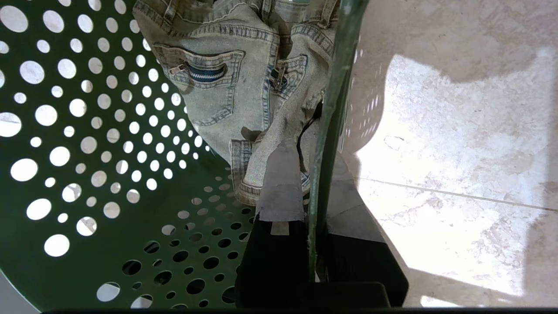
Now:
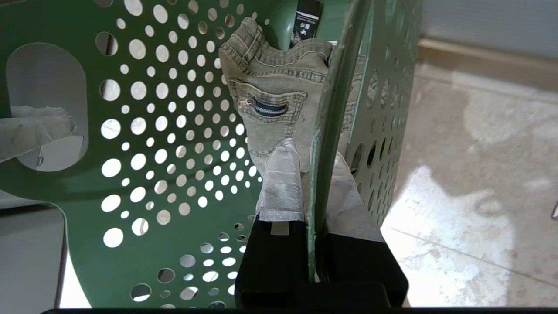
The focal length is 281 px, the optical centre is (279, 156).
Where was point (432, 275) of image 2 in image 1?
[433, 230]
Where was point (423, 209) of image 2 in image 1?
[411, 146]
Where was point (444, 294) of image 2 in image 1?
[452, 250]
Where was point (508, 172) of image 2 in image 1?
[551, 59]
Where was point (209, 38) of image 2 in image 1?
out of view
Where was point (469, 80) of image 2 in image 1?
out of view
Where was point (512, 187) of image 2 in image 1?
[557, 85]
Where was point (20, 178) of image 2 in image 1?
out of view
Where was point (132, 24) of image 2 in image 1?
out of view
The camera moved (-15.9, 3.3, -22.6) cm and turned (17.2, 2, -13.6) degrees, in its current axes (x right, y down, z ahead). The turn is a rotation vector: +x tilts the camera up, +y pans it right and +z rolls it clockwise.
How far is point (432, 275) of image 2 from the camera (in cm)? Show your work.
Match in image 1: (433, 230)
Lens distortion: small
With the camera's turn undone = (433, 230) rotated by (-17.2, -2, 13.6) degrees = (408, 369)
Disparity in y = 369 - 275 = 94 px
Pixels from centre = 369 - 156 = 213 px
Depth = (focal length · move down - pixels from centre · move ahead) / disparity = (281 · 3.3 - 213 · (-22.6)) / 94 = (927.3 - (-4813.8)) / 94 = 5741.1 / 94 = 61.1 cm
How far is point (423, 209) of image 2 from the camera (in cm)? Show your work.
Match in image 1: (411, 146)
Lens distortion: small
With the camera's turn undone = (411, 146) rotated by (-17.2, -2, 13.6) degrees = (394, 263)
Disparity in y = 263 - 209 = 54 px
Pixels from centre = 263 - 156 = 107 px
Depth = (focal length · move down - pixels from centre · move ahead) / disparity = (281 · 3.3 - 107 · (-22.6)) / 54 = (927.3 - (-2418.2)) / 54 = 3345.5 / 54 = 62.0 cm
